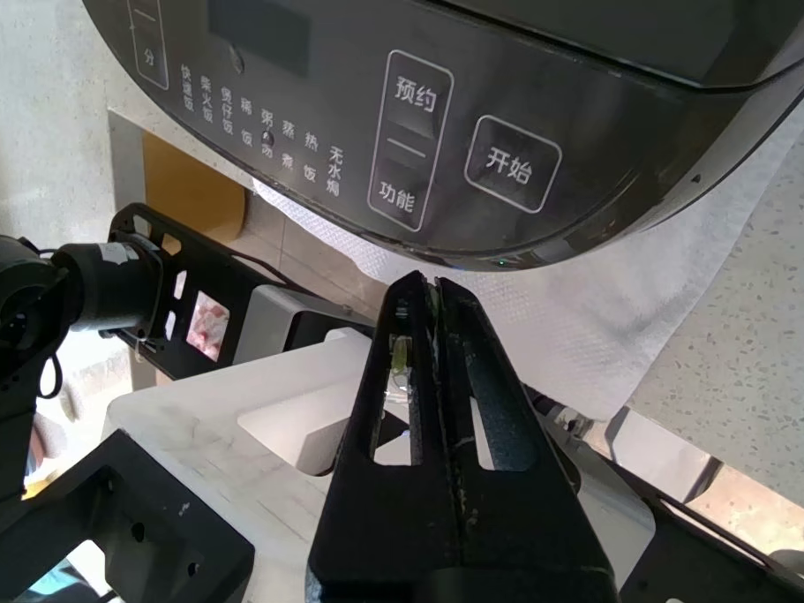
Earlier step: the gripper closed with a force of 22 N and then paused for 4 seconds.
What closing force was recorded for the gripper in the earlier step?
22 N
Does a 2 in opening suffice to grasp the button panel at pixel (481, 132) across its width? Yes or no?
yes
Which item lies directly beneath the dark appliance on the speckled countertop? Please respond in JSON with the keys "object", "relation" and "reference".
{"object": "white cloth", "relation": "under", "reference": "dark appliance"}
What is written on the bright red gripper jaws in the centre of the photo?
The gripper jaws are black rather than red, and no writing is visible on them.
Find the distance between the button panel at pixel (481, 132) and the camera. (in inches) Reply in plain English.
From where the picture was taken, the button panel at pixel (481, 132) is about 5.4 in away.
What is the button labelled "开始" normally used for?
Starting the appliance's operation
